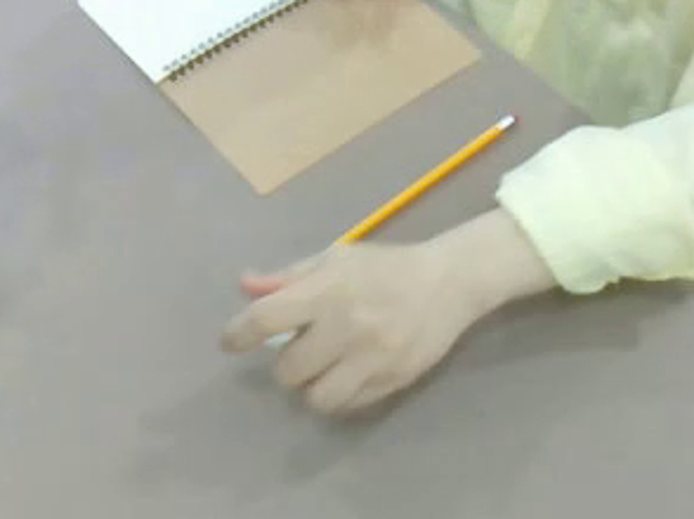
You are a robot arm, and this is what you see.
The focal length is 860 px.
Q: Looking at this photo, is the surface at (359,307) or the surface at (149,385) farther from where the picture was taken?
A: surface at (149,385)
Q: Looking at this photo, is the surface at (116,90) or the surface at (140,439) farther from where the picture was taken?
A: surface at (116,90)
Q: Compute the depth of the surface at (402,119) in camera coordinates. [cm] Number only.
A: 61.7
Q: What's the range from the camera to the surface at (100,319)? [cm] Number only.
A: 54.6
